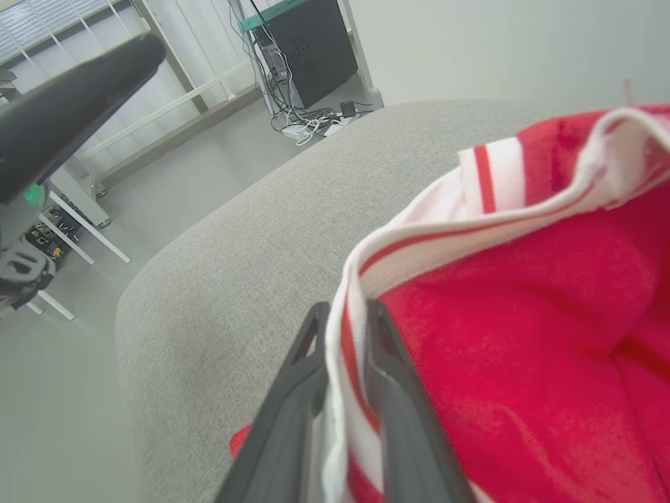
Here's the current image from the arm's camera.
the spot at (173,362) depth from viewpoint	25.2cm.
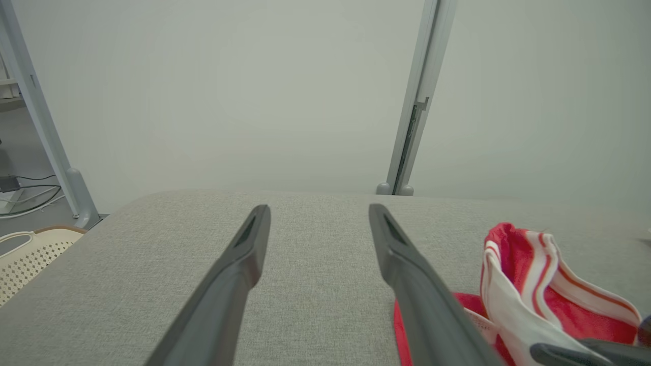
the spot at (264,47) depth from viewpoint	61.0cm.
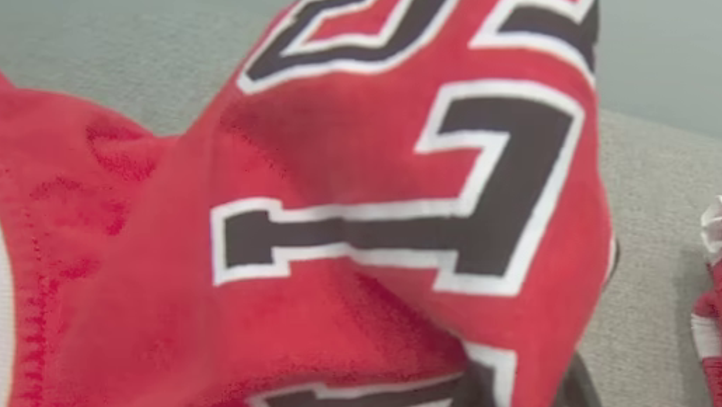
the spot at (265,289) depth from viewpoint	10.2cm.
